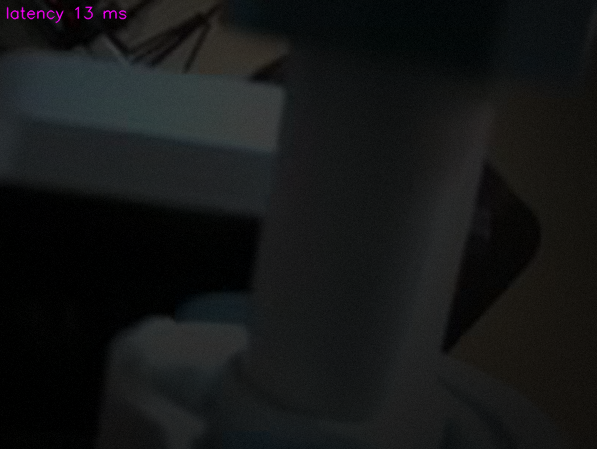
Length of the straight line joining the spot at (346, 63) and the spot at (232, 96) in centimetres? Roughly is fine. The Euclidean distance from the spot at (346, 63) to the spot at (232, 96) measures 6 cm.
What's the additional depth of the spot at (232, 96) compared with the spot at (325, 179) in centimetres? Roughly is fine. Relative to the camera, the spot at (232, 96) is deeper than the spot at (325, 179) by 5 cm.
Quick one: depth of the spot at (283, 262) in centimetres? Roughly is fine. The spot at (283, 262) lies at roughly 7 cm from the camera.
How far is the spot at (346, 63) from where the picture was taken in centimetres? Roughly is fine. In this image, the depth of the spot at (346, 63) is roughly 6 cm.
